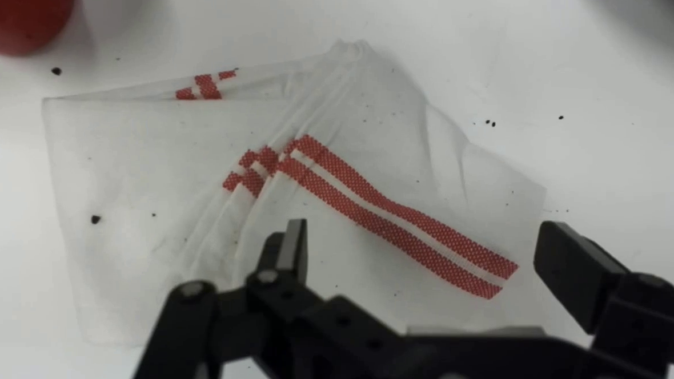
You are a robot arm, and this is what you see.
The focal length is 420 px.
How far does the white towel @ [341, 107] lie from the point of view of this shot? ~25.5 cm
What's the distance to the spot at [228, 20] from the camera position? ~24.7 cm
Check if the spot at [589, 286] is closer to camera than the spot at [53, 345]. yes
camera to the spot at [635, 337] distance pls ~8.8 cm
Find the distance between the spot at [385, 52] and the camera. ~25.1 cm
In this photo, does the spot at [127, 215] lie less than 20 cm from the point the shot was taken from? no
